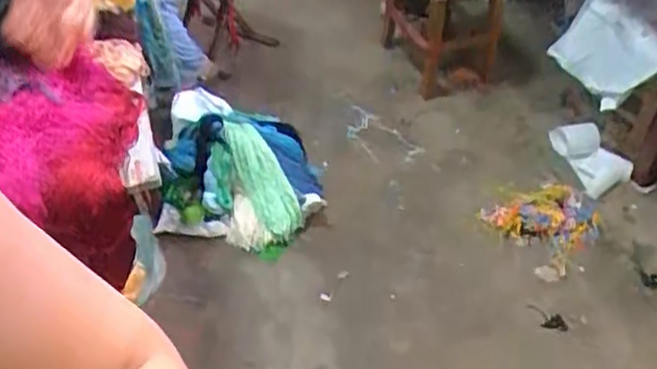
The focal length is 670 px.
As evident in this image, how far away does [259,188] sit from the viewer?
179.4 cm

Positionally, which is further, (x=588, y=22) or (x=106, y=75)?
(x=588, y=22)

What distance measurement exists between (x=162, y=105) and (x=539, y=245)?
1183 mm

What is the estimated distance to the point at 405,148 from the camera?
1.946m

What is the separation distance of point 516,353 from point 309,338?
20.89 inches

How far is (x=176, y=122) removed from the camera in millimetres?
2039

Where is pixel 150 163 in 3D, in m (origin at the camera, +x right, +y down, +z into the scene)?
(-0.309, -0.037, 1.170)

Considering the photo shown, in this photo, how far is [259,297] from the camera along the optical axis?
1.660 metres

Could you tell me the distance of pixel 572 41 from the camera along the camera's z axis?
1.789 m

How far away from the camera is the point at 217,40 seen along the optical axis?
2534 millimetres

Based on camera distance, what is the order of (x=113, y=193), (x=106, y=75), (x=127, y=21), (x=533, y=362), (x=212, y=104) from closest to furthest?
(x=113, y=193) → (x=106, y=75) → (x=127, y=21) → (x=533, y=362) → (x=212, y=104)

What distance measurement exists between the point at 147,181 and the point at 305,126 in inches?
57.47

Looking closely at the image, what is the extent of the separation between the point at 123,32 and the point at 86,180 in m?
0.474

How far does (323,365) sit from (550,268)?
0.592 m

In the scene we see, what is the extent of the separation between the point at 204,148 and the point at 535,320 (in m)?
0.972

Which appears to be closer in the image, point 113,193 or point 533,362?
point 113,193

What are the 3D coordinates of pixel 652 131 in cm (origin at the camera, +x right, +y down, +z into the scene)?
(88.9, -14.5, 184.6)

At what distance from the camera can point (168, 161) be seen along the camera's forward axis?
1880 millimetres

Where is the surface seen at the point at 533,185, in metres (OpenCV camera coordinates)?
(0.559, 0.001, 1.835)

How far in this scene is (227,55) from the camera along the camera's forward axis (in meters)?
2.552

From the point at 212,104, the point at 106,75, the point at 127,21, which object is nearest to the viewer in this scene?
the point at 106,75

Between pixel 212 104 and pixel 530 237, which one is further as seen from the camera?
pixel 212 104

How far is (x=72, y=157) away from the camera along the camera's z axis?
1.165 metres
